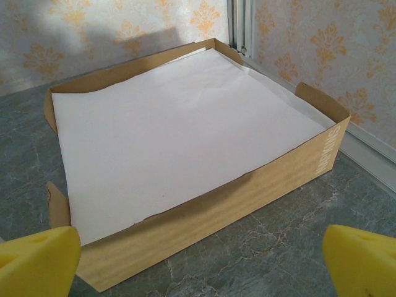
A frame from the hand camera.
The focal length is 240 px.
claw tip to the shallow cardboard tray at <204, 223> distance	7.1 cm
